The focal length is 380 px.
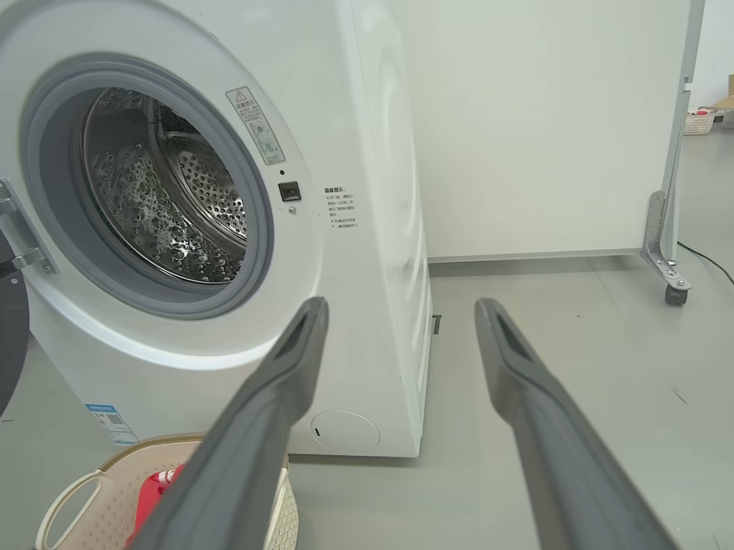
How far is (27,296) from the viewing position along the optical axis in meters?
0.53

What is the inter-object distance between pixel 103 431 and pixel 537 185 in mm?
1088

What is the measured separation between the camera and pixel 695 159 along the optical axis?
1.68m

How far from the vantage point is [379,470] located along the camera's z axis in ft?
1.92

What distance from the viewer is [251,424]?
0.215ft

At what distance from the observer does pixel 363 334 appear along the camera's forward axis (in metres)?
0.46

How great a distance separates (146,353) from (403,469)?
0.42m

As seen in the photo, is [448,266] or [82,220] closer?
[82,220]

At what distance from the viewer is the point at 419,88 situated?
2.774 feet

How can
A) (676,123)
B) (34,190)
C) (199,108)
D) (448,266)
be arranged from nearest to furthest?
1. (199,108)
2. (34,190)
3. (676,123)
4. (448,266)

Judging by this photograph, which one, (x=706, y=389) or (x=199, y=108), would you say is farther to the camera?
(x=706, y=389)

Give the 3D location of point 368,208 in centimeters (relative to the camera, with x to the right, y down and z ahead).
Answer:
(0.2, -6.6, 37.6)

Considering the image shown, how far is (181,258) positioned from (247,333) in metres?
0.19

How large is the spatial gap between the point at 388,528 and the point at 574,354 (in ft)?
1.62

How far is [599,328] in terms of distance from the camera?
789 mm

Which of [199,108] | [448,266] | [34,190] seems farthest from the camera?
[448,266]

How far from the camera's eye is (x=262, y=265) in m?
0.45

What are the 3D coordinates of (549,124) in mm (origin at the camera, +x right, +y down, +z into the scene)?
(416, -344, 827)

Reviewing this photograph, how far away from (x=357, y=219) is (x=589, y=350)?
0.62 meters

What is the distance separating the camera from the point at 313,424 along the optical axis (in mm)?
556

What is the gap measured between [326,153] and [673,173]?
2.947 ft

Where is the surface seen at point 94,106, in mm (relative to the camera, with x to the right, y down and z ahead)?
(-324, -201, 449)
